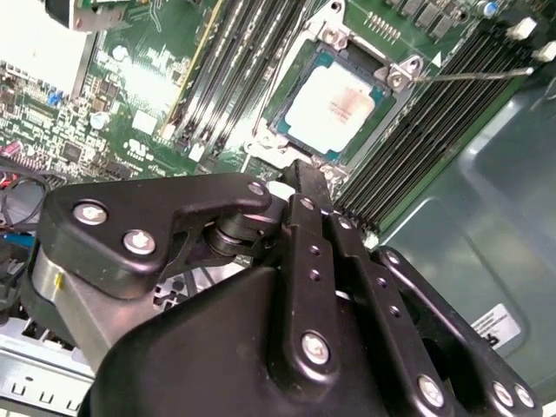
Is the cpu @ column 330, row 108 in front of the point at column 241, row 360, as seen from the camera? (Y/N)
N
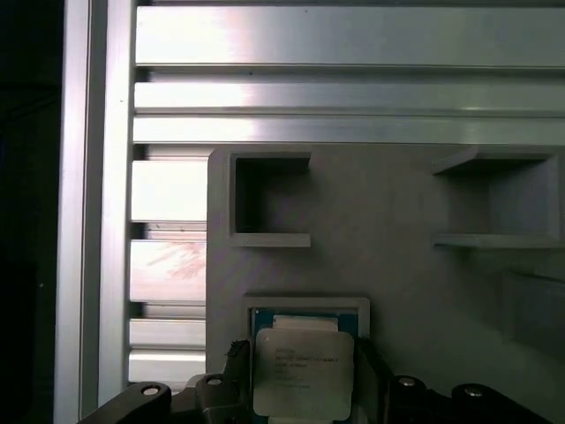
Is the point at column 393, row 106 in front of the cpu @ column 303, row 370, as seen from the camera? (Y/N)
N
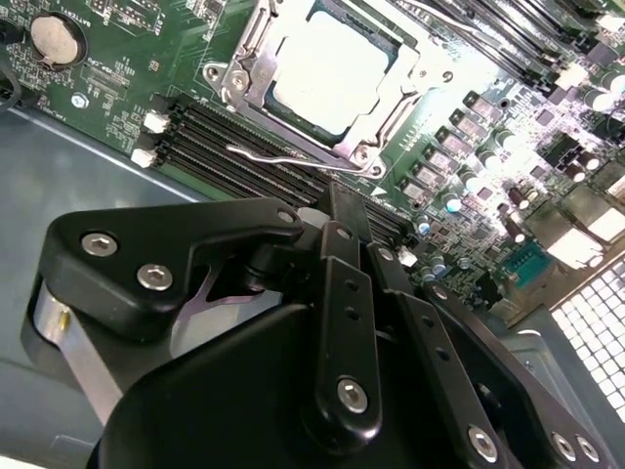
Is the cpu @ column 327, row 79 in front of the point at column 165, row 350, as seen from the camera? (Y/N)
N
